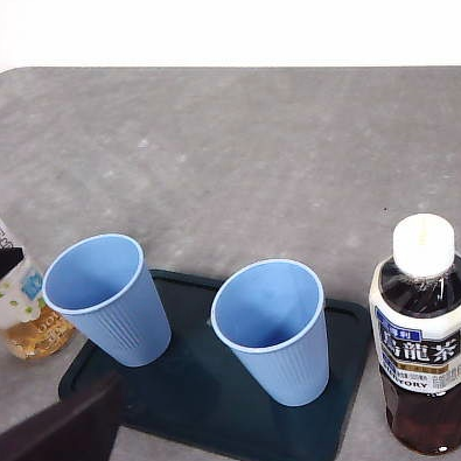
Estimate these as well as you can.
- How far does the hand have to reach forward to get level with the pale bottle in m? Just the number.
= 0.302
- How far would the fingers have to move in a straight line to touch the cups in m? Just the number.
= 0.318
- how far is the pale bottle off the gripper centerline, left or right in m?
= left by 0.254
